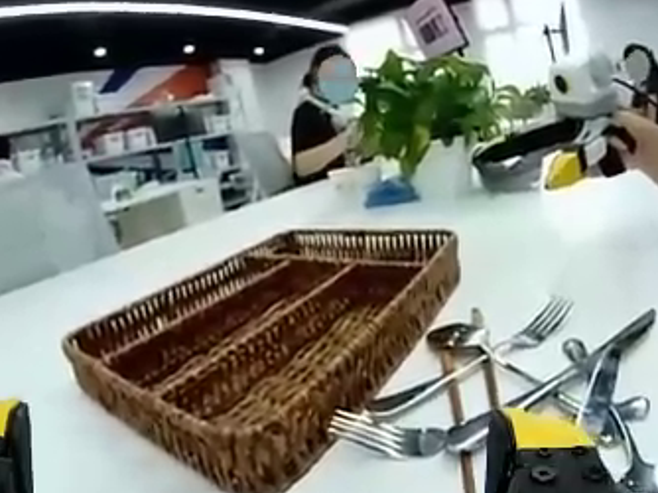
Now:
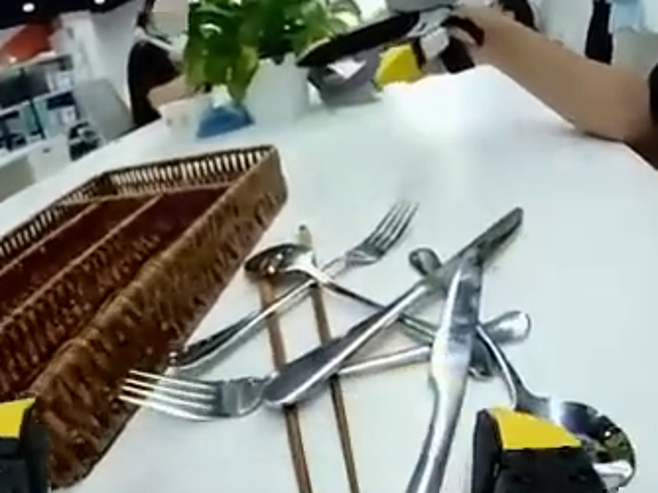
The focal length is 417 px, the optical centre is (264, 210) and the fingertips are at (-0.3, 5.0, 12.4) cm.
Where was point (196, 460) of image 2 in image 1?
[385, 487]
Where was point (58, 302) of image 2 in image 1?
[265, 345]
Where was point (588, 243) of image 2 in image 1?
out of view
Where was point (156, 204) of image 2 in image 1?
[349, 272]
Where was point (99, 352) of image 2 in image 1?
[321, 392]
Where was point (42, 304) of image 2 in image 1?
[252, 345]
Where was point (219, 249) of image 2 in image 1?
[408, 320]
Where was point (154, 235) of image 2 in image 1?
[346, 298]
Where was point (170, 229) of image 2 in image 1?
[358, 295]
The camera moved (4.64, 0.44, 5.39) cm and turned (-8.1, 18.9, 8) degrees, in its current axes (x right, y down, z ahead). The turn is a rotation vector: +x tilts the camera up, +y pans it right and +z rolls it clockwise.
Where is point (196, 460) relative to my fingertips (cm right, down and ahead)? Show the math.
Match in image 1: (385, 487)
Lens distortion: too large to triangulate
Depth by eye ≈ 15.2 cm
Right of the camera ≈ -2.9 cm
Down from the camera ≈ 10.6 cm
From the fingertips = (right, down, depth) - fingertips = (-2.9, 10.6, 15.2) - (-0.3, 5.0, 12.4) = (-2.6, 5.6, 2.8) cm
Between the fingers? no
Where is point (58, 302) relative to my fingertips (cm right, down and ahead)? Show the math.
Match in image 1: (265, 345)
Lens distortion: too large to triangulate
Depth by eye ≈ 24.9 cm
Right of the camera ≈ -13.7 cm
Down from the camera ≈ 6.1 cm
From the fingertips = (right, down, depth) - fingertips = (-13.7, 6.1, 24.9) - (-0.3, 5.0, 12.4) = (-13.4, 1.1, 12.5) cm
Between the fingers? no
